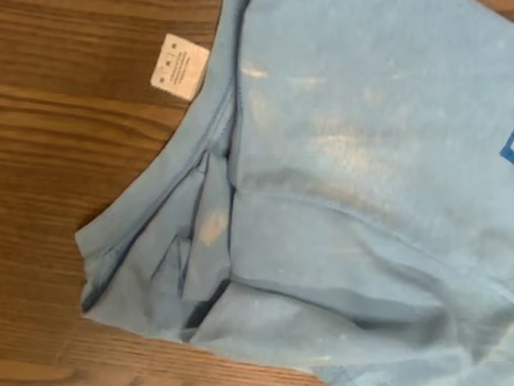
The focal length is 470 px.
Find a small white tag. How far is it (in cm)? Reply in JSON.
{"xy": [179, 66], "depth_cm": 23.7}
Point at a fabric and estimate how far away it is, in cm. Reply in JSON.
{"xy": [388, 229], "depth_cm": 26.3}
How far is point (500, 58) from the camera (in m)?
0.235
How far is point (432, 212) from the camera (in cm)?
26.0
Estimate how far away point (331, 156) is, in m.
0.250
